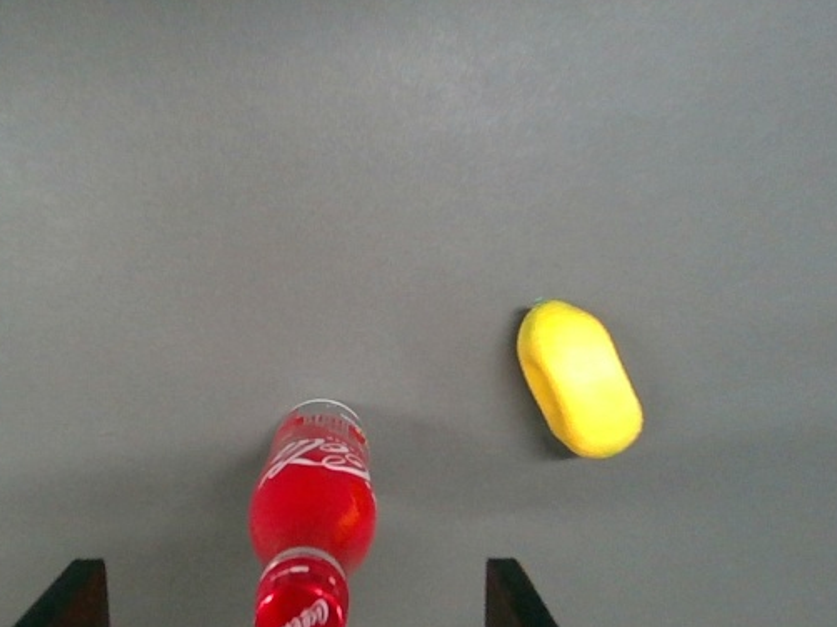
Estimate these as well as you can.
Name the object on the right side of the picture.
It is a smooth yellow object that looks like a mango.

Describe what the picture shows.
A red Coca-Cola bottle and a yellow, fruit-like object lie on a plain grey surface, with the dark tips of a gripper at the bottom edge.

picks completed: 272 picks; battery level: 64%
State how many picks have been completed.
272 picks

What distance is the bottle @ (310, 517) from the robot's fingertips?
67 mm

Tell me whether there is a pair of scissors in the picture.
No, there are no scissors in the picture.

